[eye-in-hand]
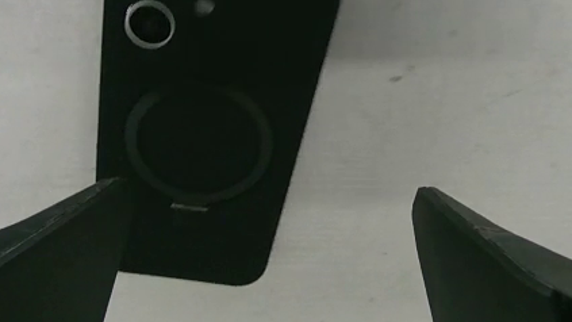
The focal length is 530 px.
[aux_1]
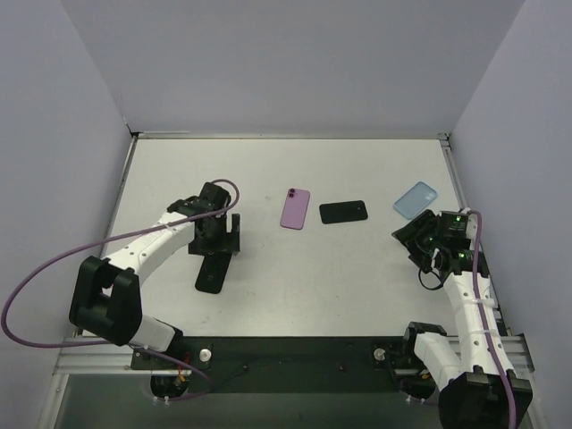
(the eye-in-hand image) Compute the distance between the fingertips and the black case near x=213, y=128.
About 5.9 cm.
